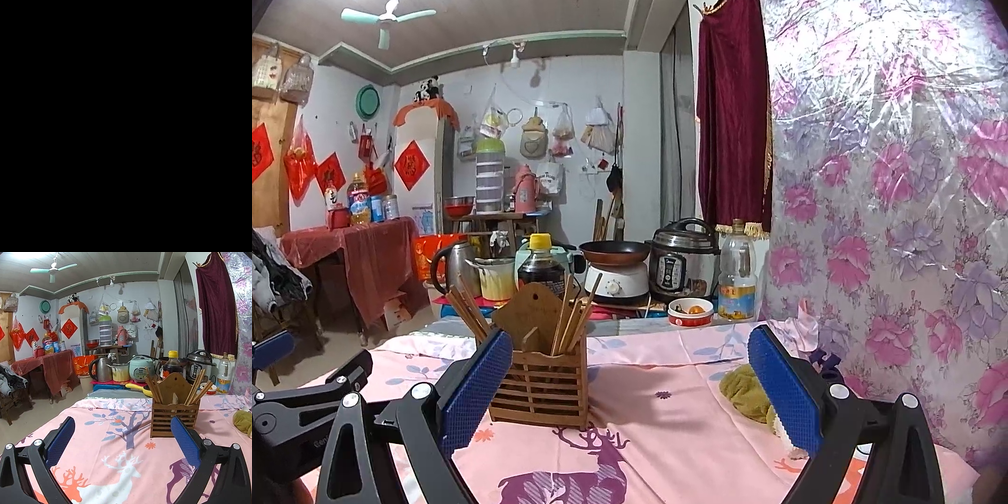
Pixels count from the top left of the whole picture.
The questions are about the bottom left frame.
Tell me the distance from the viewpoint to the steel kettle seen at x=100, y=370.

It's roughly 104.4 cm from the lens.

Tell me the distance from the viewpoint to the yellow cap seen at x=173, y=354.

It's roughly 36.9 cm from the lens.

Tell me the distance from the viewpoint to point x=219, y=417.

It's roughly 38.0 cm from the lens.

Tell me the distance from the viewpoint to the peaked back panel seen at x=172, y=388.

It's roughly 36.0 cm from the lens.

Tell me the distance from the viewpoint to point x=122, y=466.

It's roughly 22.7 cm from the lens.

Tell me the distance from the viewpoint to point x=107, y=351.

It's roughly 220.6 cm from the lens.

